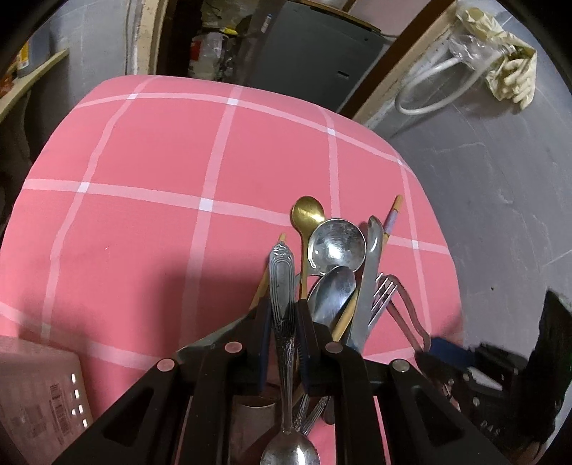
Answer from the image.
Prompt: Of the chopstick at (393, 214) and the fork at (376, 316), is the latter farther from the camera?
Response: no

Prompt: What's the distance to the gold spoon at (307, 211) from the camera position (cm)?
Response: approx. 15.7 cm

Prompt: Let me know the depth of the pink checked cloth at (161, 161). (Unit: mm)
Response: approx. 136 mm

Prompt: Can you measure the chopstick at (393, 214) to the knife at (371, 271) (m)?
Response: approx. 0.080 m

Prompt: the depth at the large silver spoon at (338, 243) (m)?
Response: approx. 0.152 m

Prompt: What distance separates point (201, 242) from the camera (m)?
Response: approx. 0.133 m

